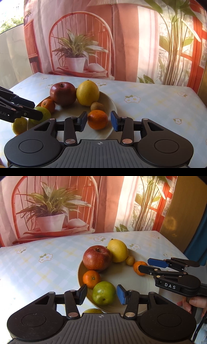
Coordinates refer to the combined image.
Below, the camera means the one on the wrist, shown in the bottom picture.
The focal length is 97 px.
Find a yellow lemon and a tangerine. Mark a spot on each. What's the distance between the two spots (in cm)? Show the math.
Yellow lemon: pixel (118, 250), depth ≈ 22.1 cm
Tangerine: pixel (136, 268), depth ≈ 21.9 cm
Offset across the image ≈ 6.0 cm
Depth offset = 22.1 - 21.9 = 0.2 cm
Straight-line distance = √(offset across the image² + depth offset²) = √(6.0² + 0.2²) = 6.0 cm
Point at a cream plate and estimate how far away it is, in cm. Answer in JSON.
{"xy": [129, 279], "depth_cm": 21.7}
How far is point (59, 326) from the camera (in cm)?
4.6
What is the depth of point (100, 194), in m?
0.333
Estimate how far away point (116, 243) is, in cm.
22.5
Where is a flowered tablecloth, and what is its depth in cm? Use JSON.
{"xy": [38, 266], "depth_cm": 22.1}
